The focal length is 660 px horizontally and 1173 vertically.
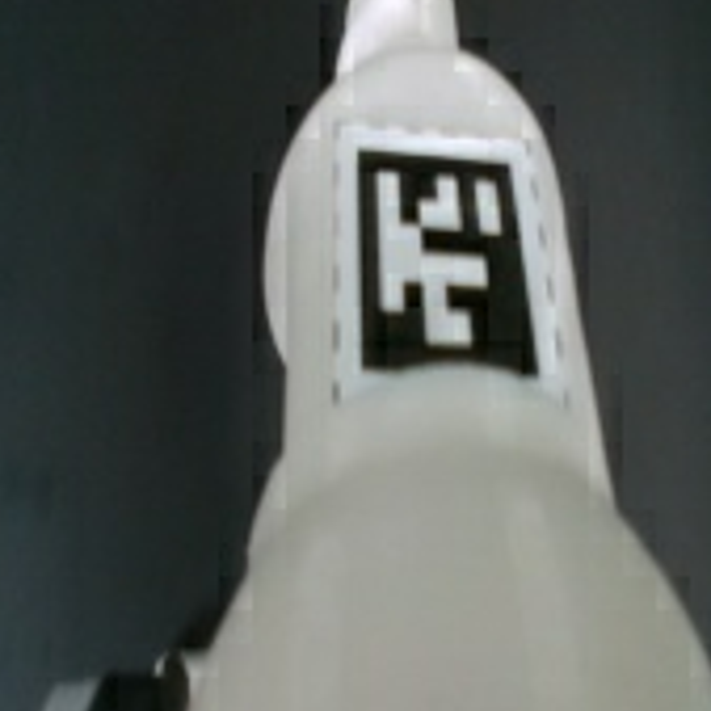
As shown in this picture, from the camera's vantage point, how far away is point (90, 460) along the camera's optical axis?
0.19 m

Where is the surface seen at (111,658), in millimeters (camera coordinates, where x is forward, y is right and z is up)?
(188, -67, -47)

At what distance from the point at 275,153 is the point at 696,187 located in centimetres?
13.1

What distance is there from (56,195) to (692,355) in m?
0.19

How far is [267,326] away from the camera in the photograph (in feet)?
0.64

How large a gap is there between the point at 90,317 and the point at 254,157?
5.3 cm

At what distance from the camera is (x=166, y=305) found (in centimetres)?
19.4

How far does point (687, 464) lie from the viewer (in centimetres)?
19.9

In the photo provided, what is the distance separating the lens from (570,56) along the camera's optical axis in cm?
20.6

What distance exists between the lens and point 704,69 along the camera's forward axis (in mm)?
208

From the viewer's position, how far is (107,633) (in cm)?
18.8

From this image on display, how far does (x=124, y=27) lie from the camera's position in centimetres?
20.0

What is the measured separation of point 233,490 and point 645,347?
127 millimetres

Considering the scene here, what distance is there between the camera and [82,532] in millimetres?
189

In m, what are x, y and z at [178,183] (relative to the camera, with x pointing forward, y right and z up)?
(0.197, -0.051, 0.028)

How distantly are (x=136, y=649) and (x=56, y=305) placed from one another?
5.9cm

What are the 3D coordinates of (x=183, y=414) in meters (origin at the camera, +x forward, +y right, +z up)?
(0.193, -0.049, -0.009)

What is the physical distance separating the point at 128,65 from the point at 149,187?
2.1cm
